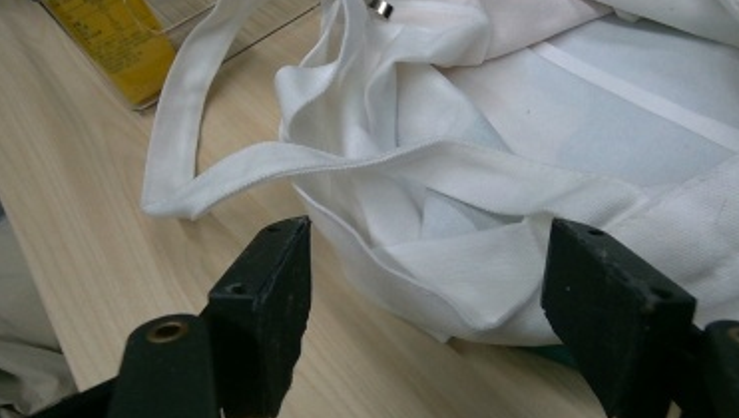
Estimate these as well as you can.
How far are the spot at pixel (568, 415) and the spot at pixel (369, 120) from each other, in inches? 5.5 inches
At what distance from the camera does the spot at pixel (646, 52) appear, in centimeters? 22.3 centimeters
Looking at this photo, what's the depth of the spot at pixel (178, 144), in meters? 0.246 meters
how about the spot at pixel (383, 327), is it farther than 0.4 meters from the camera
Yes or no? no
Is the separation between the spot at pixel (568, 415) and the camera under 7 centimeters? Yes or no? no
